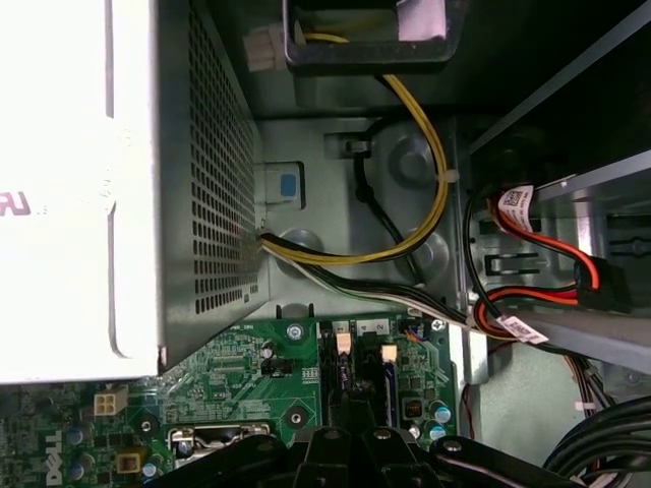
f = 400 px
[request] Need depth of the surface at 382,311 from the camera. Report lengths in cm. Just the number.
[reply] 21
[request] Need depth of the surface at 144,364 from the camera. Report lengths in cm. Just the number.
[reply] 6
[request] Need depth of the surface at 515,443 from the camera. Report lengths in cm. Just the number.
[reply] 22
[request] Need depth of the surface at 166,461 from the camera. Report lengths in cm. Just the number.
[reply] 20
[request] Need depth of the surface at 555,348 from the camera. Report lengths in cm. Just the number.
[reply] 15
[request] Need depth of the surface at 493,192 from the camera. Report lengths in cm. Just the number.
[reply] 17
